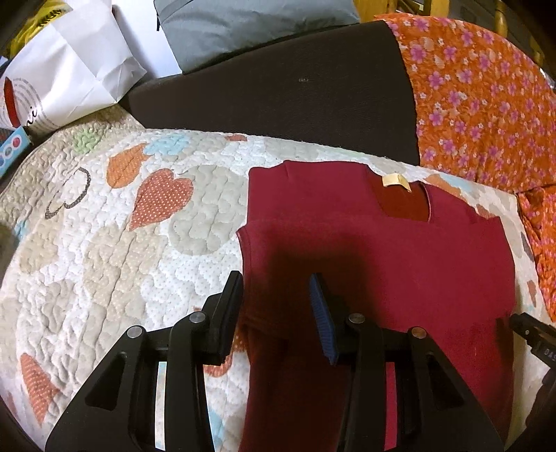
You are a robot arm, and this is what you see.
What distance separates pixel (390, 267) from the camera?
Answer: 6.8 in
Can you estimate how far pixel (126, 194) is from pixel (403, 156)?
Answer: 18.8 in
Tell me the distance between the camera and pixel (374, 342).
Answer: 2.5 in
Of pixel (122, 264) and pixel (306, 45), which is a longer way from the camera?
Answer: Pixel (306, 45)
Are the camera and pixel (335, 403) more than 8 in apart? Answer yes or no.
Answer: No
I need to know which is nearer the camera, pixel (403, 156) or pixel (126, 194).
Answer: Pixel (126, 194)
